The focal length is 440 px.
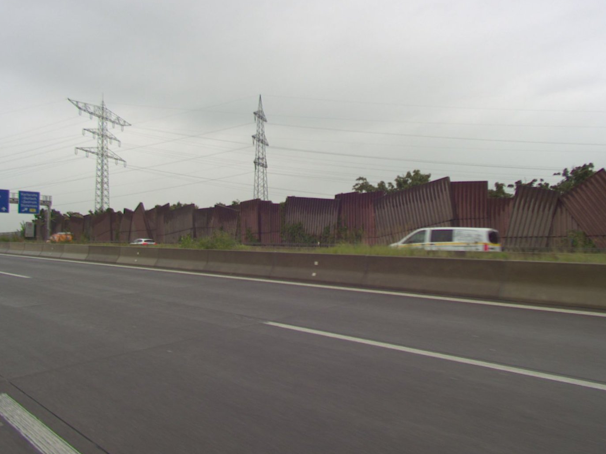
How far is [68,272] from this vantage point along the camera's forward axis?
17815 mm

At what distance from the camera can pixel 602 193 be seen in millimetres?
25758

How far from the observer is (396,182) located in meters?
40.6

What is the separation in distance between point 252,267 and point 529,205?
70.6ft

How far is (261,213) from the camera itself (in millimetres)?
45949

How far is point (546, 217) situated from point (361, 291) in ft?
71.2

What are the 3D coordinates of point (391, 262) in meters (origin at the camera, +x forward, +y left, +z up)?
(11.16, -2.24, -0.89)

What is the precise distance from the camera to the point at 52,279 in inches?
585

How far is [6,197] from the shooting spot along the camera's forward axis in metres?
79.7

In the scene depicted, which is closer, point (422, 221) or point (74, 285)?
point (74, 285)

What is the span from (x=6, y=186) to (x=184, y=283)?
83380mm

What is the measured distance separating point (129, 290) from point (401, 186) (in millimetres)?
32648

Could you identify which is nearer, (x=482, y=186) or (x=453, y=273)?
(x=453, y=273)

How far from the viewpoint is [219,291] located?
11.2 m

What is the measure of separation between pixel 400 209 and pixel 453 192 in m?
4.42

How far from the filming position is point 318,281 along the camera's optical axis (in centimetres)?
1250

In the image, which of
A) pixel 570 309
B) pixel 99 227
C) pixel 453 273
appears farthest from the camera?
pixel 99 227

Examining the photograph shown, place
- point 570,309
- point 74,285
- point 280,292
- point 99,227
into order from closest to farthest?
point 570,309 < point 280,292 < point 74,285 < point 99,227

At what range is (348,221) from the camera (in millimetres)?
38424

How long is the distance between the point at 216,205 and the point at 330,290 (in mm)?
53178

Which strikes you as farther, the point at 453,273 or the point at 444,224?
the point at 444,224

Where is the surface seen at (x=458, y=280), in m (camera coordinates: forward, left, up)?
(9.91, -3.52, -1.18)

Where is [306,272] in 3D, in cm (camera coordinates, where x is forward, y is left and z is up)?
(1303, -10, -130)
